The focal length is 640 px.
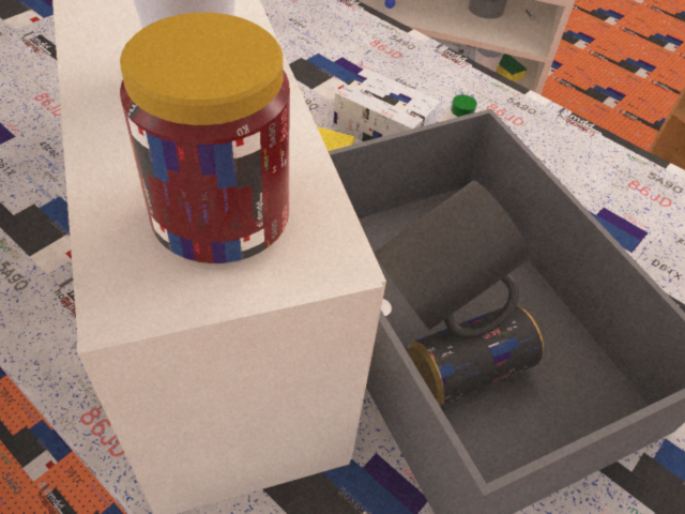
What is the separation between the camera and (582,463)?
0.54m

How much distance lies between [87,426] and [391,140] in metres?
0.42

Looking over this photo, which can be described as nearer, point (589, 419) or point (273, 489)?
point (273, 489)

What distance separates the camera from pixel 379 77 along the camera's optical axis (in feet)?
2.91

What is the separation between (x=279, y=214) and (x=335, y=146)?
0.47 metres

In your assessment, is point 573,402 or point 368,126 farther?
point 368,126

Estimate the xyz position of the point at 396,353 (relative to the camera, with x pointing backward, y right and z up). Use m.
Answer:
(-0.541, 0.045, -0.081)

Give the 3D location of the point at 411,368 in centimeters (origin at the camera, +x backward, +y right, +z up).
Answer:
(-52.6, 5.6, -9.1)

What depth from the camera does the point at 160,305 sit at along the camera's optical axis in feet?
1.21

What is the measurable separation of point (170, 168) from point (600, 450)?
419 mm

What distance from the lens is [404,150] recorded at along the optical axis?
73.4cm

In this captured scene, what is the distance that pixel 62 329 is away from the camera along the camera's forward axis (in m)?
0.67

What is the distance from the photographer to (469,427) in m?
0.62

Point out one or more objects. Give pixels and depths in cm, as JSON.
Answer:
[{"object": "jar", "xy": [209, 134], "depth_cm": 31.1}, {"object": "box", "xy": [381, 107], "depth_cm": 84.6}, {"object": "mug", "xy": [457, 259], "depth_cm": 55.7}, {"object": "can", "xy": [476, 357], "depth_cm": 60.2}]

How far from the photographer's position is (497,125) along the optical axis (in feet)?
2.45

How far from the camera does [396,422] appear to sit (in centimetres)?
59.3

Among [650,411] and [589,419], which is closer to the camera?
[650,411]

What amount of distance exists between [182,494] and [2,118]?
1.999 ft
